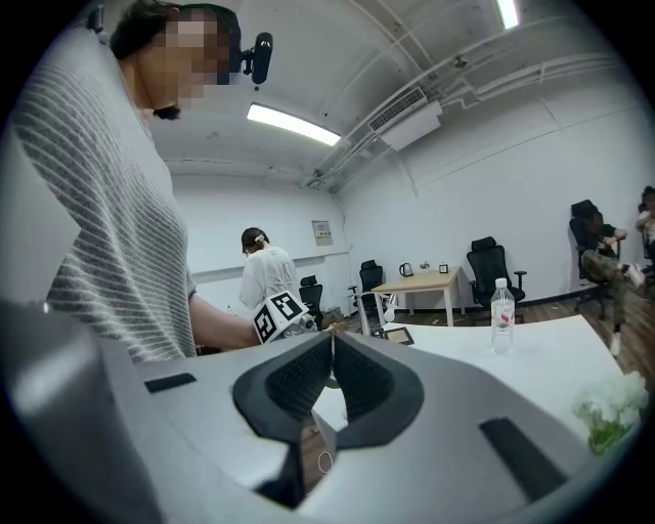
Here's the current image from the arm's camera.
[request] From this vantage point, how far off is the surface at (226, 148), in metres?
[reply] Around 1.869 metres.
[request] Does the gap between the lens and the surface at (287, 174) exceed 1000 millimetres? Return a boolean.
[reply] True
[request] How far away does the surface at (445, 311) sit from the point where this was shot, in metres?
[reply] Close to 2.127 metres.
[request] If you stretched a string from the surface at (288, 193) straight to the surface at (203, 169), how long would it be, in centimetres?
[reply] About 158.5 centimetres.
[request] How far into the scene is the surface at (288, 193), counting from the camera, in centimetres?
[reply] Somewhere near 289.6 centimetres.
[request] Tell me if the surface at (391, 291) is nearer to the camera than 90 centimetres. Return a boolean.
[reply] False
